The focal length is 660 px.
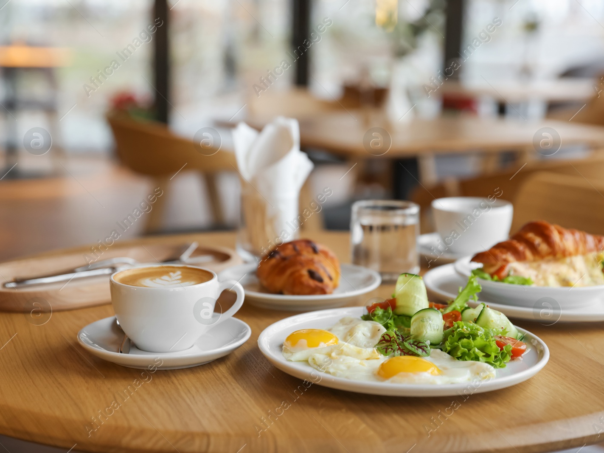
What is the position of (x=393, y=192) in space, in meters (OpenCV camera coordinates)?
(0.50, -0.18, 3.65)

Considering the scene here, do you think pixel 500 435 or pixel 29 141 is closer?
pixel 500 435

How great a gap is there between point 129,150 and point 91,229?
1734mm

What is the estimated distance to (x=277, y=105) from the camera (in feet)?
14.6

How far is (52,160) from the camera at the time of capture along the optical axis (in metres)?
7.44

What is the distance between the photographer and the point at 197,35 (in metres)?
7.28

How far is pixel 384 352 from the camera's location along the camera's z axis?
30.1 inches

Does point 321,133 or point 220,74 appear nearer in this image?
point 321,133

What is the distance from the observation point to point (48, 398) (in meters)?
0.71

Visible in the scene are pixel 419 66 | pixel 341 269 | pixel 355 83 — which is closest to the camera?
pixel 341 269

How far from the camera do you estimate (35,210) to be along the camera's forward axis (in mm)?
5259

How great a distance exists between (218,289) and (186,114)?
6850mm

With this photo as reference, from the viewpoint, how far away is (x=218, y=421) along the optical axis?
66 cm

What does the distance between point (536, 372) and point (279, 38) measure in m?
7.25

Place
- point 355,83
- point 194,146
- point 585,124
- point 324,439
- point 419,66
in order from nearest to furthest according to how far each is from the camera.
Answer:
point 324,439, point 194,146, point 585,124, point 355,83, point 419,66

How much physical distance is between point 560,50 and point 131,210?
4.99 m

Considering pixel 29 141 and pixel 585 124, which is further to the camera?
pixel 29 141

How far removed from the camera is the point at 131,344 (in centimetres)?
82

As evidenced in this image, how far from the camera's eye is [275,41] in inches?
299

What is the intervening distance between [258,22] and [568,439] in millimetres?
7283

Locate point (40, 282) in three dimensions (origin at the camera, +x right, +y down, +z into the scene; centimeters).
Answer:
(-42, 9, 106)

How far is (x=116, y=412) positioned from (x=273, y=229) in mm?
645

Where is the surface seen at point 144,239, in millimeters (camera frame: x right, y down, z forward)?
(-371, 30, 1562)
